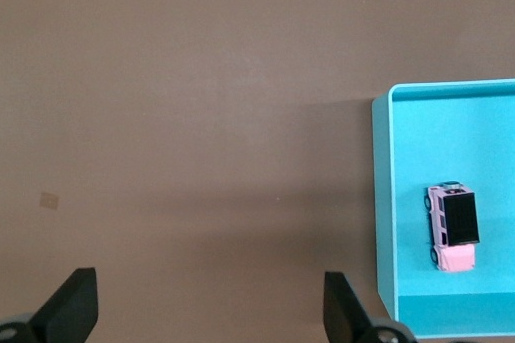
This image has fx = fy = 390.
Tell me how far into the scene the pink jeep toy sits, measured from the camera. Measure in m. roughly 0.518 metres
Report the longest visible dimension of the pink jeep toy. Measure in m. roughly 0.124 metres
